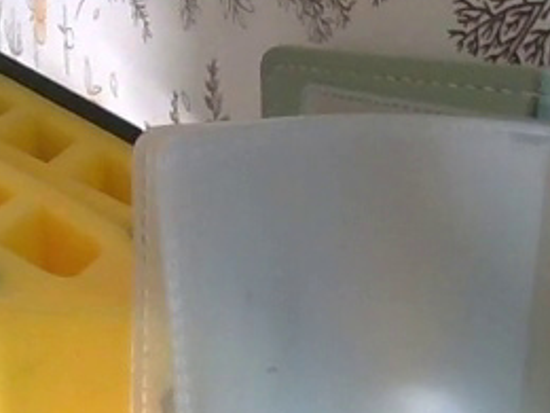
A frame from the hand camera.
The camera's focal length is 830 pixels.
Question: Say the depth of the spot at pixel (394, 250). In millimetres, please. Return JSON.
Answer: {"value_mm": 97}

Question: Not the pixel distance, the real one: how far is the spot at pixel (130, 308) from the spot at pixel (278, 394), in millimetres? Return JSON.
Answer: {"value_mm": 21}

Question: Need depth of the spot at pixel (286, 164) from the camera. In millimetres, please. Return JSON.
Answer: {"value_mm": 91}

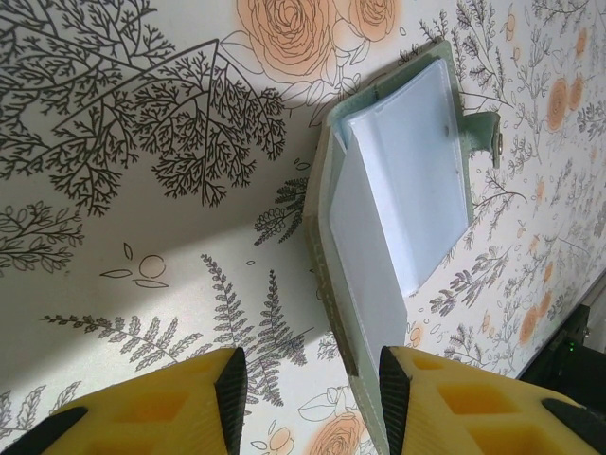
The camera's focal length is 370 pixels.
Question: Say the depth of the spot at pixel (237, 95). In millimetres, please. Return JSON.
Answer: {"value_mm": 113}

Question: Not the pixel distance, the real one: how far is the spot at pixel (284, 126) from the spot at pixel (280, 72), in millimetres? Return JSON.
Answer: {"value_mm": 17}

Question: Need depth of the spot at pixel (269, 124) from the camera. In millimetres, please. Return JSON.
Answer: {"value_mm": 122}

